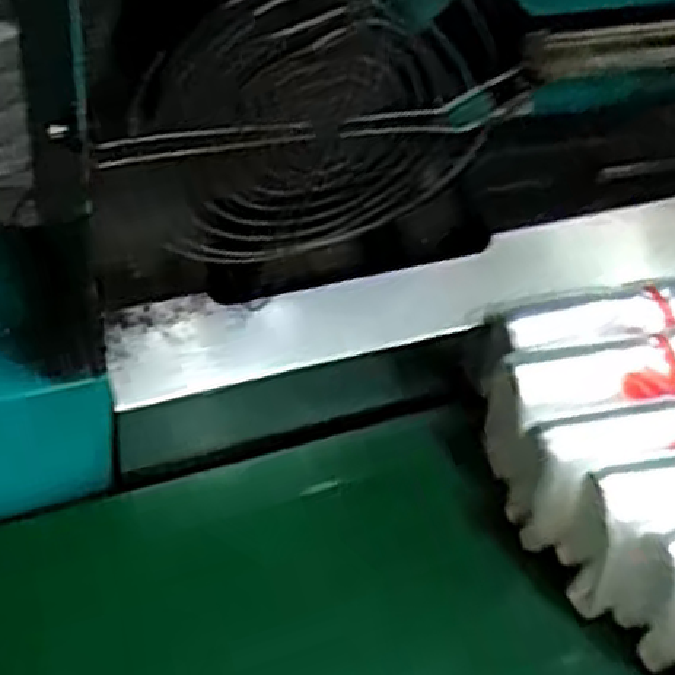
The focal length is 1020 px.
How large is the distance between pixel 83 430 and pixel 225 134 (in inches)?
6.83

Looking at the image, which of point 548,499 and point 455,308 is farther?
point 455,308

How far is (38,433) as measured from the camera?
489mm

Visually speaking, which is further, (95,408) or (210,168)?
(95,408)

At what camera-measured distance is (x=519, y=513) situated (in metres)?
0.534

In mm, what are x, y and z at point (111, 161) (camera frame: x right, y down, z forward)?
(-89, -70, 399)

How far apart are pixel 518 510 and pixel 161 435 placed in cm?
18.6

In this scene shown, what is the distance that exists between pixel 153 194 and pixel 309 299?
13.9cm

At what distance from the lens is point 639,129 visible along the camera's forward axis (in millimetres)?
585

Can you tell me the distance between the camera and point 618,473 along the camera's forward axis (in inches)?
19.38

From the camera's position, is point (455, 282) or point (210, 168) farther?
point (455, 282)

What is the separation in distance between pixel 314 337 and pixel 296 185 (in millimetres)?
112

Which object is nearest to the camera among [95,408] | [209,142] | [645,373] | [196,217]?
[209,142]

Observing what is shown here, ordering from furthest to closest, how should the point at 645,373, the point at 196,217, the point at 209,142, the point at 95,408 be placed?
the point at 645,373, the point at 95,408, the point at 196,217, the point at 209,142

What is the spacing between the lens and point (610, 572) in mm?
494

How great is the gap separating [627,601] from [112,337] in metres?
0.275

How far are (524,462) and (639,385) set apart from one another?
0.254 feet

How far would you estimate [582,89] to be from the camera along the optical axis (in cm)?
51.8

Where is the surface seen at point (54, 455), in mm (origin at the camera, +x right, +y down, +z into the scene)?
(-136, 56, 502)

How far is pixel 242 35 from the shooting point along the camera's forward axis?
1.204ft

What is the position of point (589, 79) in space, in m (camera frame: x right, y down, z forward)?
(0.128, -0.131, 0.511)

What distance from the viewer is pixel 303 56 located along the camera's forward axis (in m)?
0.388

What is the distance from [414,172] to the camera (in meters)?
0.484
